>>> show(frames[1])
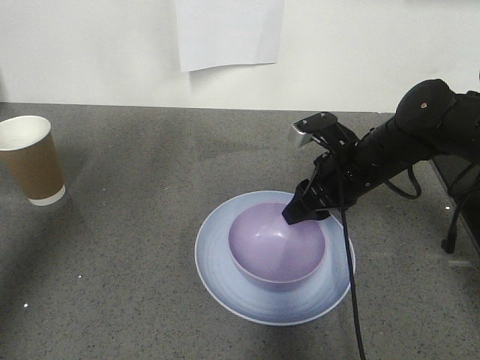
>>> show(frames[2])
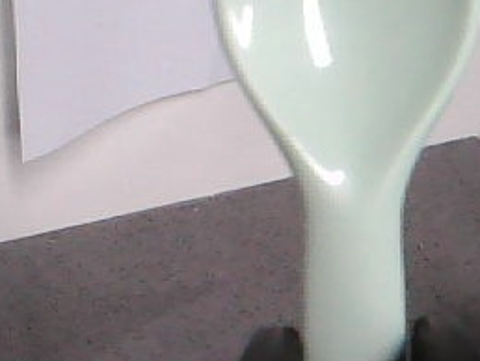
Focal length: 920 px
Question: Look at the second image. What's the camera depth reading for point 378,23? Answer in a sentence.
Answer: In camera coordinates, point 378,23 has a depth of 130 millimetres.

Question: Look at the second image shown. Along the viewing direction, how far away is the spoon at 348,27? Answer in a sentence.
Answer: The spoon at 348,27 is at a depth of 130 millimetres.

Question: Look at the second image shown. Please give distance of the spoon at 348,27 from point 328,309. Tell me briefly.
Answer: Straight-line distance, the spoon at 348,27 to point 328,309: 41 millimetres.

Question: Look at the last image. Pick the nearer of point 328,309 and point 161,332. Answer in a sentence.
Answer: Depth-wise, of point 328,309 and point 161,332, the nearer is point 328,309.

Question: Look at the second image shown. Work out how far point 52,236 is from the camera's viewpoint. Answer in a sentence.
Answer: The depth of point 52,236 is 700 millimetres.

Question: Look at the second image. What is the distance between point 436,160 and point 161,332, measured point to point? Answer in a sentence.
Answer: Measured point to point, point 436,160 and point 161,332 are 309 millimetres apart.

